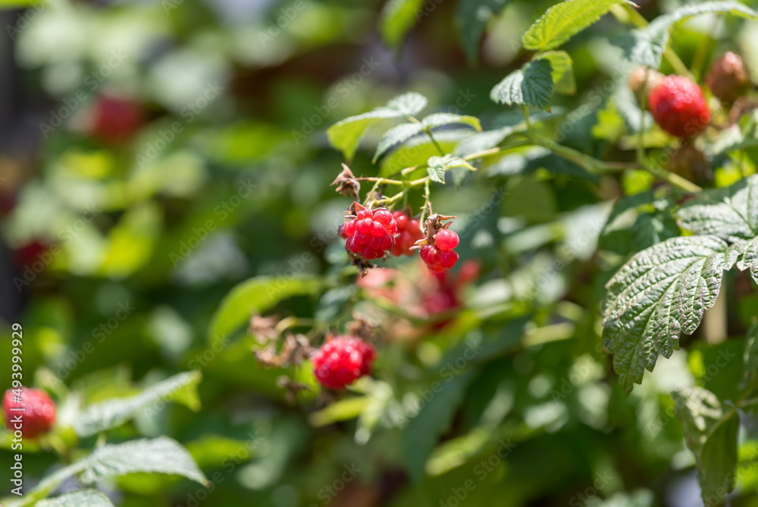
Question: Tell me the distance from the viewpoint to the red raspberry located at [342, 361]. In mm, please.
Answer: approx. 299 mm

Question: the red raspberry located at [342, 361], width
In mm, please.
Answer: approx. 18 mm

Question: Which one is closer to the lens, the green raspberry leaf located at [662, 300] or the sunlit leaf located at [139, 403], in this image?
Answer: the green raspberry leaf

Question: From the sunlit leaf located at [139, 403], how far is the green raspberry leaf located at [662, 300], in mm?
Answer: approx. 152 mm

